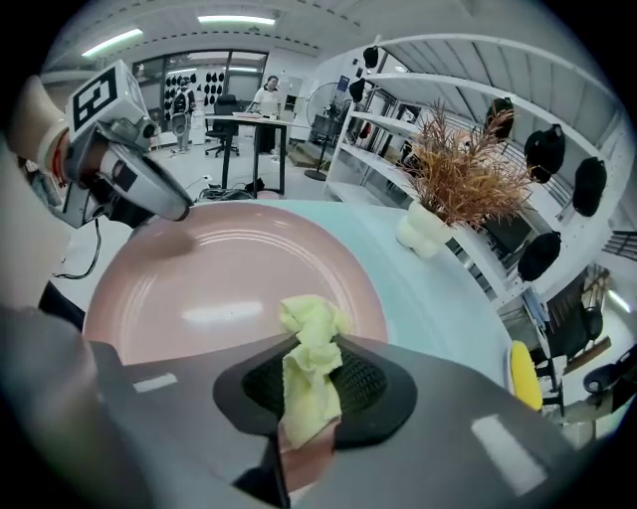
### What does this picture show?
A gripper holds a crumpled pale yellow cloth over a large pink plate on a table in a bright workshop-like room.

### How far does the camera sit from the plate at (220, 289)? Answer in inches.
4.9

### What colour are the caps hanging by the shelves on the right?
Black

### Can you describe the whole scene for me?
In the foreground, a gripper holds a crumpled yellowish cloth above a big pink plate on a light table, with a second gripper-like device carrying a black-and-white marker at the left. A white vase of dry reddish-brown foliage stands on the table near white shelving hung with black caps. Behind them is a bright room with a desk, an office chair, a fan and people in the background.

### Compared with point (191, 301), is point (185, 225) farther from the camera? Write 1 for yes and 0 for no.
1

